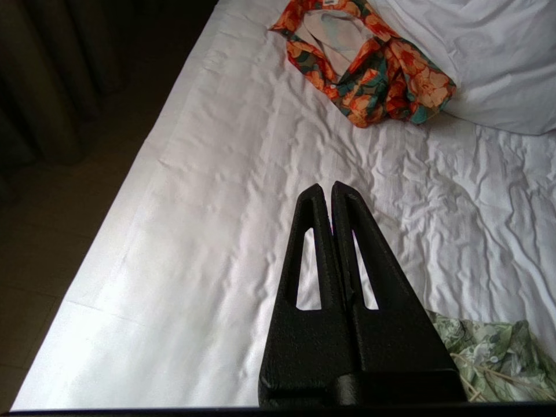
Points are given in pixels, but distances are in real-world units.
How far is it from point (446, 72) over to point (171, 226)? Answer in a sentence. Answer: I get 68.8 cm.
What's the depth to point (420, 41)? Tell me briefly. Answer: Close to 85.1 cm.
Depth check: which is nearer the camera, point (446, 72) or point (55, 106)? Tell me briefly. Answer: Point (446, 72), it seems.
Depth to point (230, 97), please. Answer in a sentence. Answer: It's about 82.9 cm away.
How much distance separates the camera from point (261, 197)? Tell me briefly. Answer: About 72.8 cm.
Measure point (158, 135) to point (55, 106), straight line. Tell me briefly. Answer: 57.4 cm
